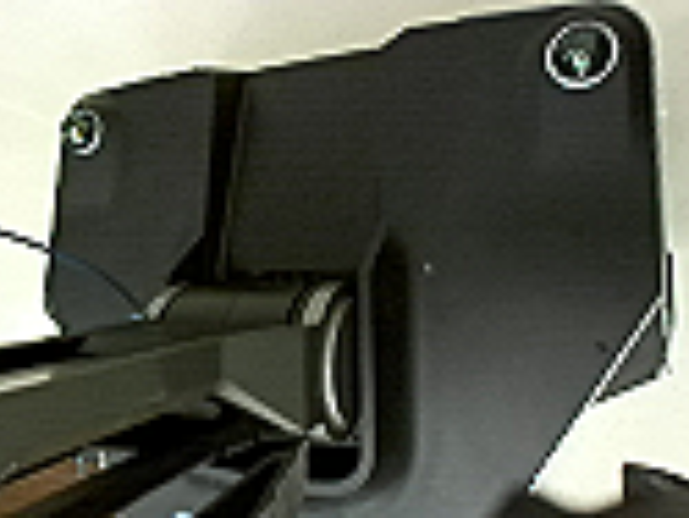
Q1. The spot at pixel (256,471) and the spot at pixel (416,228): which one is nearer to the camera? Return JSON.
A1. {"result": "spot at pixel (256,471)"}

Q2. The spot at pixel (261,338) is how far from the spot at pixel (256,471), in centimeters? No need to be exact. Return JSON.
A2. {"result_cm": 20}

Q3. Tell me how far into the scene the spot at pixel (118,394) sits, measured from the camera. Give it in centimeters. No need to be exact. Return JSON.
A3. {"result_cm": 25}

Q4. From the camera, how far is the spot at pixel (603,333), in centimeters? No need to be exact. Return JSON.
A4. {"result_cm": 37}

